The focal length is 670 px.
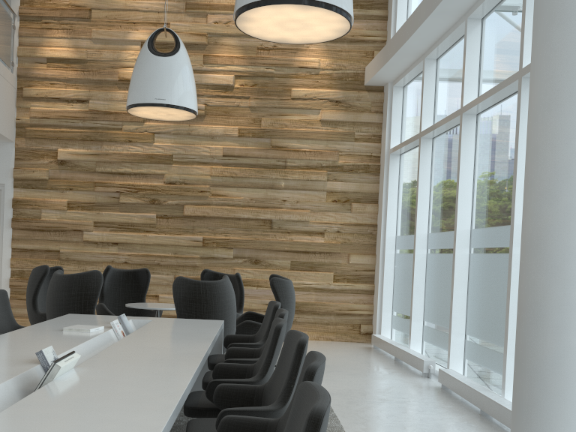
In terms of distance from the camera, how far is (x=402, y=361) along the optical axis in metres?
9.20

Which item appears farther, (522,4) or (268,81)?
(268,81)

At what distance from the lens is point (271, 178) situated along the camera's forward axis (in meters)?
11.2

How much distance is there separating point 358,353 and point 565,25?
665cm

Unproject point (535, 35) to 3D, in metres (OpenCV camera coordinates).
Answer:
(1.48, -1.07, 4.12)

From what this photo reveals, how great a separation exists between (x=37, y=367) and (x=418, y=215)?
6.69 meters

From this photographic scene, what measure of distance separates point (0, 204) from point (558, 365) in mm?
9990

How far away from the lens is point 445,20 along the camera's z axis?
8.22 metres

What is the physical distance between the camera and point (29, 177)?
11171 millimetres

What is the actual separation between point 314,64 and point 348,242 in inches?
118

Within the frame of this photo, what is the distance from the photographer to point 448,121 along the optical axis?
830 cm

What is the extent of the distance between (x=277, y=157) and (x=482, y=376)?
5.42 meters

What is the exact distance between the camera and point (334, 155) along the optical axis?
11.2 meters

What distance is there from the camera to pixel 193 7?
11339mm

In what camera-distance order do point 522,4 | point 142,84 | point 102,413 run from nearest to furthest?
point 102,413
point 522,4
point 142,84

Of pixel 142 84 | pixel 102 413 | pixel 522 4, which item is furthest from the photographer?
pixel 142 84

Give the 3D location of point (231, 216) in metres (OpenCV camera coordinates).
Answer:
(-0.95, 0.01, 11.13)

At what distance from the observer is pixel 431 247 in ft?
29.9

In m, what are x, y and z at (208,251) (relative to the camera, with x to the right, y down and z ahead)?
(-1.34, 0.60, 11.14)

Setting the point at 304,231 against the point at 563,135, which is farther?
the point at 304,231

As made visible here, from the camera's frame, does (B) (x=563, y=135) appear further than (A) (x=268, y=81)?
No

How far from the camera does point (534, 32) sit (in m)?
4.14

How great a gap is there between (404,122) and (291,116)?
1871mm
